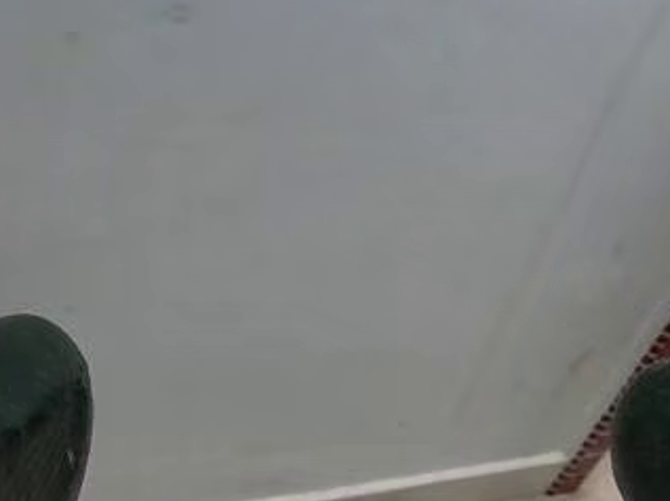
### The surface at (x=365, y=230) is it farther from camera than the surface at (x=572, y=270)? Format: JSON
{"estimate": false}

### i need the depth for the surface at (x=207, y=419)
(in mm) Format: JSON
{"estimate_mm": 906}

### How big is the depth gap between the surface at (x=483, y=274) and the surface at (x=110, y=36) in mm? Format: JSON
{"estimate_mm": 342}

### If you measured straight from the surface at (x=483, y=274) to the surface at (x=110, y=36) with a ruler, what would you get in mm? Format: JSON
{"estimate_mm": 505}

